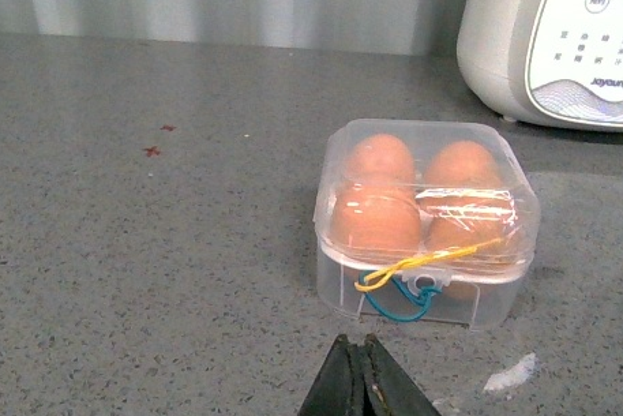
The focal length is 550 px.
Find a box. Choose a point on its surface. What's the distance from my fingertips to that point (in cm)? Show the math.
Where the fingertips would meet: pixel (346, 354), depth ≈ 10.2 cm
Box: pixel (428, 205), depth ≈ 24.5 cm
Ahead = object depth − fingertip depth = 24.5 − 10.2 = 14.3 cm
Right of the fingertips ≈ 4.9 cm
Down from the fingertips ≈ -3.7 cm
Total distance = √(ahead² + right² + down²) = √(14.3² + 4.9² + (-3.7)²) = 15.6 cm
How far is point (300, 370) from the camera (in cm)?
23.2
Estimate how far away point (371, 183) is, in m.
0.250
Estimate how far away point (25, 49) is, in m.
0.640
